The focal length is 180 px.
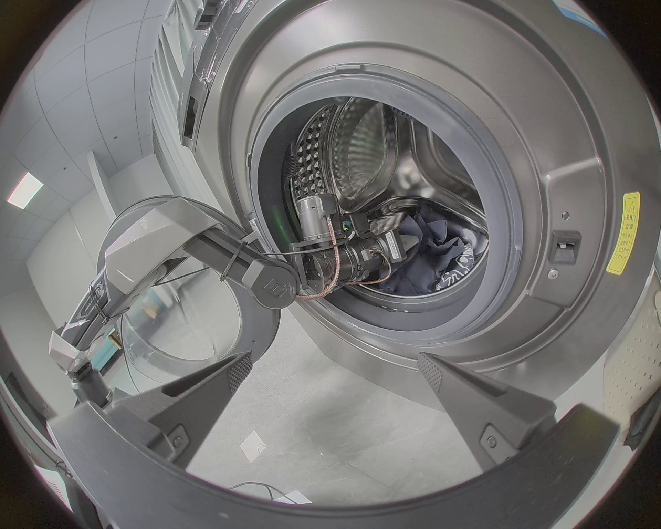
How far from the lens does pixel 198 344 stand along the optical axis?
0.347 meters

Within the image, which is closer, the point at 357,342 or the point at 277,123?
the point at 277,123

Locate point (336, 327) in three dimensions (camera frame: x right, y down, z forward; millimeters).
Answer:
(10, 130, 354)

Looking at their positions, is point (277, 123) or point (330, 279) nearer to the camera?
point (277, 123)

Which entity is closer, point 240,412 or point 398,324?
point 398,324

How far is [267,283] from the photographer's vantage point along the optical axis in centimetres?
19.6

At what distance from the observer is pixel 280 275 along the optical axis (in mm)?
201

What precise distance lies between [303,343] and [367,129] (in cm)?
77.8

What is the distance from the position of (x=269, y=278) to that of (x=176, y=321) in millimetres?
319

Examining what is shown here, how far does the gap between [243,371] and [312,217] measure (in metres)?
0.182

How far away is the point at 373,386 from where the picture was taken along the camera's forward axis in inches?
18.12

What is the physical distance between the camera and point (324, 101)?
0.106 metres

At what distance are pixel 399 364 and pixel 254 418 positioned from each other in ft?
1.903

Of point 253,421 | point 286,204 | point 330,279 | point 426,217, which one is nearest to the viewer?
point 330,279

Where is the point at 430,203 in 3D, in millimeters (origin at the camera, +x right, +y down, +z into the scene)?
(228, -138, 365)

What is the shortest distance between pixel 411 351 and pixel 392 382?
7.75 inches

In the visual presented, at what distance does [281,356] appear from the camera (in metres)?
0.703

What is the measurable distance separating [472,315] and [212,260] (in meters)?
0.278

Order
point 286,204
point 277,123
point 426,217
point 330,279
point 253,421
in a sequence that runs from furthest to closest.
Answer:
point 253,421, point 426,217, point 286,204, point 330,279, point 277,123

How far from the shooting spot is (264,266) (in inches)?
7.50

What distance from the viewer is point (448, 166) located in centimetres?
29.1

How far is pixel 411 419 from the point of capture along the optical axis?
34.0 centimetres

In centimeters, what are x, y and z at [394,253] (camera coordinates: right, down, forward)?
(9.5, -1.5, 25.8)
